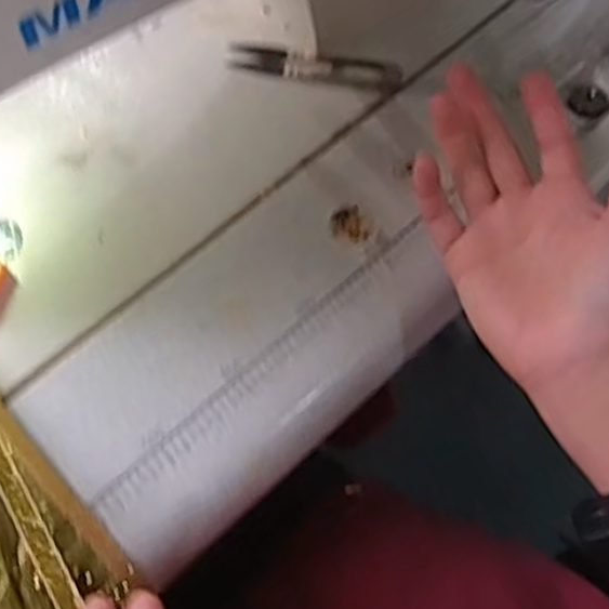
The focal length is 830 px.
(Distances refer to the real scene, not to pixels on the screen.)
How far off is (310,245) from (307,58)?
119 millimetres

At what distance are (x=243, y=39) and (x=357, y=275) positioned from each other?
165mm

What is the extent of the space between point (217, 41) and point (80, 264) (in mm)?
160

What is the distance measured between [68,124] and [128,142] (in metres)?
0.035

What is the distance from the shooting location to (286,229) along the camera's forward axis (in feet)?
1.457

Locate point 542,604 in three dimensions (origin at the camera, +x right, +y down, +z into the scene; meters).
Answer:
(0.136, 0.171, 0.504)

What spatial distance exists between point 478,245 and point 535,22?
0.604 ft

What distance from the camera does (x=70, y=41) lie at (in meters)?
0.296

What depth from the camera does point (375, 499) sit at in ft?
1.687

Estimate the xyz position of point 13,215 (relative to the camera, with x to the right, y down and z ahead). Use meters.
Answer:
(-0.154, -0.047, 0.431)

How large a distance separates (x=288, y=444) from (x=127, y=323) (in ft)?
0.330

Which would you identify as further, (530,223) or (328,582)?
(328,582)

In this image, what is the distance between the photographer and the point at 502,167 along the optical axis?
421 millimetres

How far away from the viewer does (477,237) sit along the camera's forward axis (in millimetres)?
412

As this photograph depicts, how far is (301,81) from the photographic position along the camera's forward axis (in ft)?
1.560

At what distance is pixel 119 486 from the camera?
0.394 metres

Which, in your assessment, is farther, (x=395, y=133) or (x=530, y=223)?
(x=395, y=133)

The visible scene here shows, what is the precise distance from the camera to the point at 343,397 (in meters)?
0.430

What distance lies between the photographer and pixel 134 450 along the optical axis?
400 mm

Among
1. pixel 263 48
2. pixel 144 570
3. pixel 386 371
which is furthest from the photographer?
pixel 263 48

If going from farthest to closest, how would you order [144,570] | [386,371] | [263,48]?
[263,48] → [386,371] → [144,570]

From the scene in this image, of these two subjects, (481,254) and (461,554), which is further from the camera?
(461,554)

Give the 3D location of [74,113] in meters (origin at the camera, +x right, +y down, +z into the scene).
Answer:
(-0.131, -0.108, 0.458)
